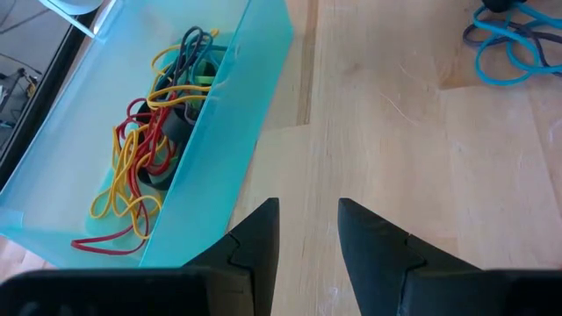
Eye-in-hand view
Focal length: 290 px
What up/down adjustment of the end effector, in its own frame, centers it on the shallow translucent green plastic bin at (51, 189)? 8.5 centimetres down
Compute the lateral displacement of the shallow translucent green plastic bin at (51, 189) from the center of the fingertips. 27.6 centimetres to the left
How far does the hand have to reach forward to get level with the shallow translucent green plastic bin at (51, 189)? 19.3 centimetres
